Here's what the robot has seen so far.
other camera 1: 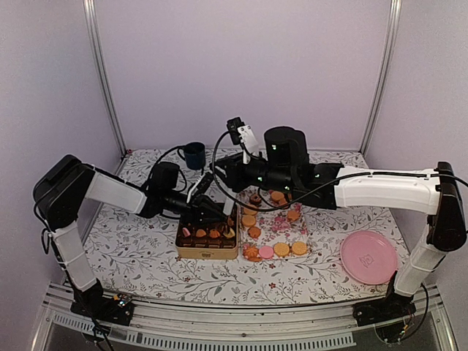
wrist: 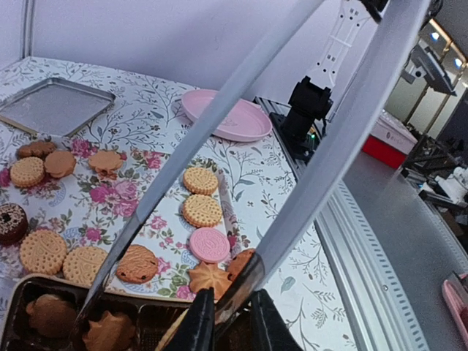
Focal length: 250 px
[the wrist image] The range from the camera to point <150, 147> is 370 millimetres.
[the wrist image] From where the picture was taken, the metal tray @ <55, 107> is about 359 millimetres away.
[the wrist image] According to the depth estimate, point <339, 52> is 407 millimetres from the camera.
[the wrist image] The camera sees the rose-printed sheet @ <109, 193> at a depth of 267 millimetres.
